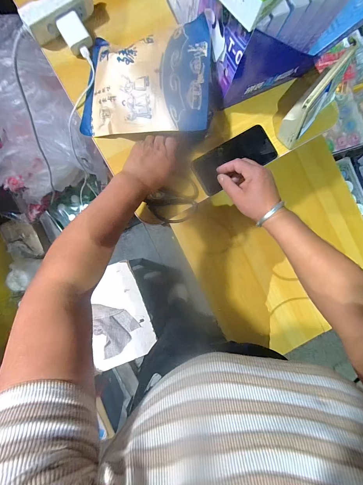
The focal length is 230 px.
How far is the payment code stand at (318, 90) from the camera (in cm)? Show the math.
Endpoints: (357, 47), (279, 141)
Physical size ≈ 21.9 cm
Size in pixels = sqrt((357 - 279)^2 + (141 - 47)^2) = 122 px
Distance = focal length * physical size / size in pixels = 230 * 21.9 / 122 = 41.3 cm
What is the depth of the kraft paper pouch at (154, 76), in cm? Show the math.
Endpoints: (89, 75), (211, 75)
Physical size ≈ 20.5 cm
Size in pixels = 211 - 89 = 122 px
Distance = focal length * physical size / size in pixels = 230 * 20.5 / 122 = 38.6 cm
